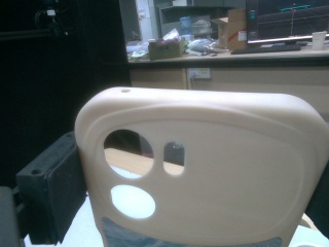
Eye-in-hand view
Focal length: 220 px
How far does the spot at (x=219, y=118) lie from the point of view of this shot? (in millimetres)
Somewhere near 67 mm.
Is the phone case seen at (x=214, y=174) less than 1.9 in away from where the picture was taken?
Nope
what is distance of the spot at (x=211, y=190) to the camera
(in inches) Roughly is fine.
Roughly 3 in from the viewpoint.
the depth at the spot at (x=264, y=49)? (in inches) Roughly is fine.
Roughly 61 in from the viewpoint.
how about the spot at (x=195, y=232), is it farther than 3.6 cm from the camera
Yep
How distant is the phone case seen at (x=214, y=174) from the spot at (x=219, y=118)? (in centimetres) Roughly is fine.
Roughly 2 cm.
